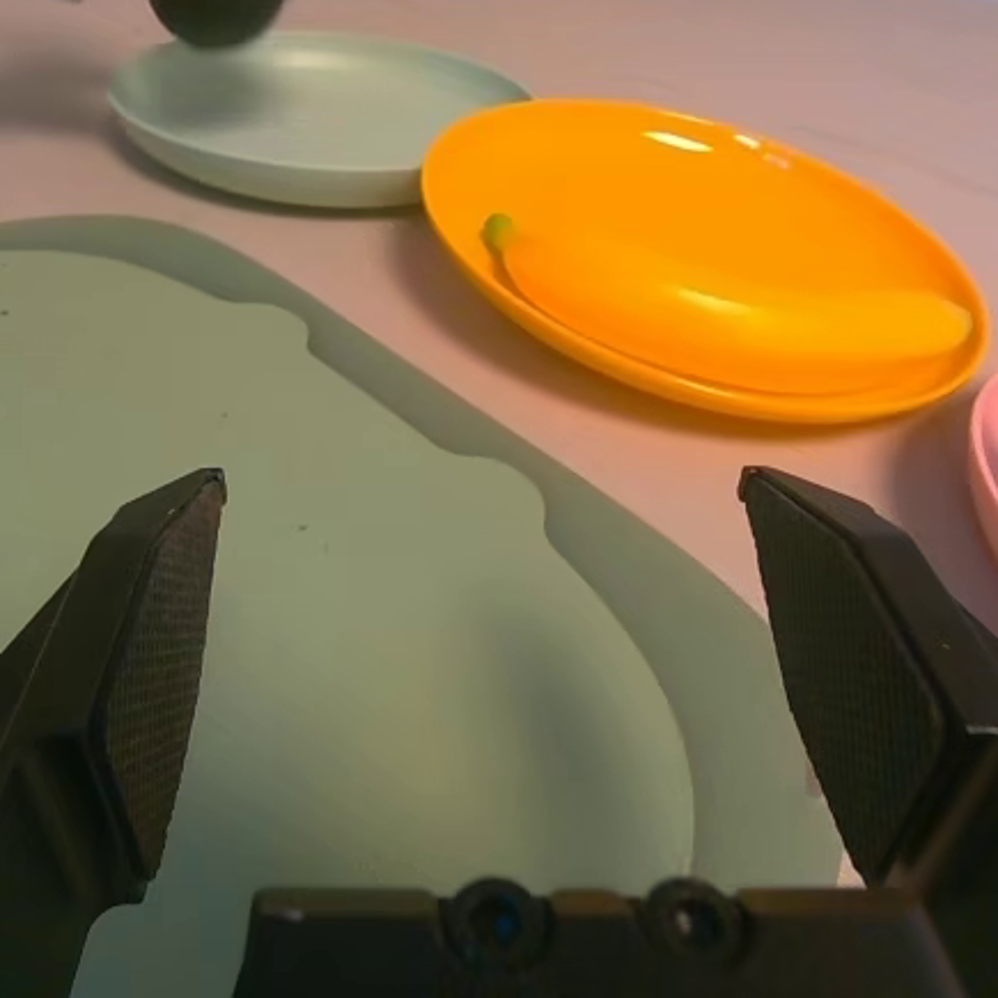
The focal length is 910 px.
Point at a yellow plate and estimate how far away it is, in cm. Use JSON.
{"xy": [707, 193], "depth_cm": 37.1}
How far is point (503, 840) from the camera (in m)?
0.157
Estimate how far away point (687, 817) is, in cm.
16.4
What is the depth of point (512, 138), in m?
0.357
